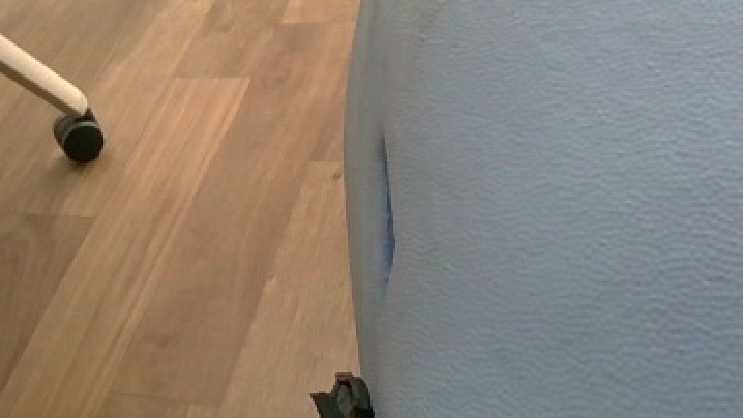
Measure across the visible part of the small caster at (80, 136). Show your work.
Physical size ≈ 5.6 cm
Edges: (70, 116), (92, 161)
Size in pixels = √((92 - 70)² + (161 - 116)²) = 50 px
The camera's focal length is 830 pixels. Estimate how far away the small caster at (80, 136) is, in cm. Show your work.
Depth = focal length × physical size / size in pixels = 830 × 5.6 / 50 = 93.0 cm
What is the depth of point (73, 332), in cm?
78.9
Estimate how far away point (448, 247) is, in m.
0.072
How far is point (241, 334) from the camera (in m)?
0.736
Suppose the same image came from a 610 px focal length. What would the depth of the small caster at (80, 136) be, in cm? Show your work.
Depth = focal length × physical size / size in pixels = 610 × 5.6 / 50 = 68.3 cm
